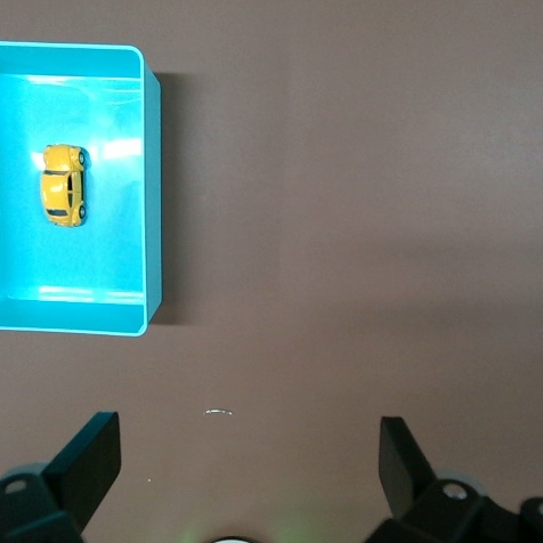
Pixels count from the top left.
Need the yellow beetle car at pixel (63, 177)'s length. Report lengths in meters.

about 0.10m

